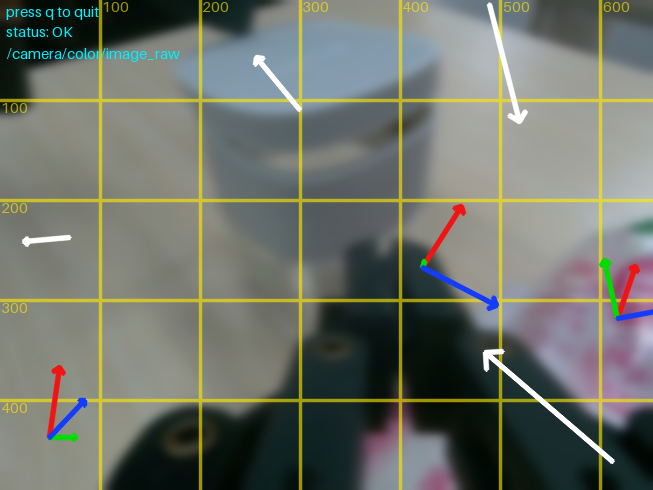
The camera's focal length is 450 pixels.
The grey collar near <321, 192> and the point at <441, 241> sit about 5 inches from each other.
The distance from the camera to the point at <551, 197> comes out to 11 inches.
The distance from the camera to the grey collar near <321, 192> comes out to 5 inches.
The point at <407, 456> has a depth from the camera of 7 inches.
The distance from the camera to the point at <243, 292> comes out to 9 inches.
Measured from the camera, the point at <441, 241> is 10 inches away.
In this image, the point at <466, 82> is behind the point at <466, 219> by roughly 5 inches.
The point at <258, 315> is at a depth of 9 inches.
